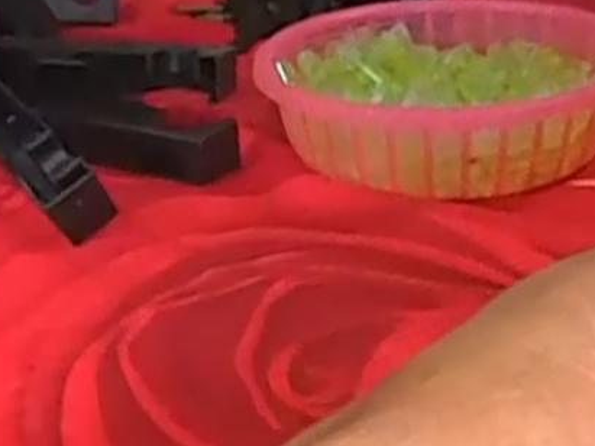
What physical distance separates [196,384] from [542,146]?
18.6cm

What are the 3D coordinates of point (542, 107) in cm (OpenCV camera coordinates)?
(9.6, -4.5, 44.9)

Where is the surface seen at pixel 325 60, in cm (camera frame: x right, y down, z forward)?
(1.3, -7.5, 52.3)

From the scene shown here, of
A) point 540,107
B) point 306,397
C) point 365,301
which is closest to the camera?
point 306,397

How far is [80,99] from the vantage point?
1.809ft

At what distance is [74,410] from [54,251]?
0.115 m

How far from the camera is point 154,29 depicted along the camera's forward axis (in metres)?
0.793

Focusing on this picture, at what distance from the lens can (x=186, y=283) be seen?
16.75 inches

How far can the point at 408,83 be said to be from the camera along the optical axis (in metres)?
0.508

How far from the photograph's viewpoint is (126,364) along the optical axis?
377mm

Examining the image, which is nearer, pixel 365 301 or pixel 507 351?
pixel 507 351

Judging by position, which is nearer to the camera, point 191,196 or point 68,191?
point 68,191

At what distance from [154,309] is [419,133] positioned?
128mm

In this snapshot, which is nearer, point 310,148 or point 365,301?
point 365,301

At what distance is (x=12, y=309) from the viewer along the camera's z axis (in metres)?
0.408

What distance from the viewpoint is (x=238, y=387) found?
36.4 centimetres

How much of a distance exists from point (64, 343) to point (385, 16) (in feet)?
0.900

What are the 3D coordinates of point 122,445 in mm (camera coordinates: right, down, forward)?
(-51, 65, 334)

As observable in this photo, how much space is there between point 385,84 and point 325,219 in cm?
8.0

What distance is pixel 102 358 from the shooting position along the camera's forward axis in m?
0.380

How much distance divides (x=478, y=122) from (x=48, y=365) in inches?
7.54

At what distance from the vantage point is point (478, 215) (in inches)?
17.79

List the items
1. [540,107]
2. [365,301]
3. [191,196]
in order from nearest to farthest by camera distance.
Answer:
[365,301] < [540,107] < [191,196]
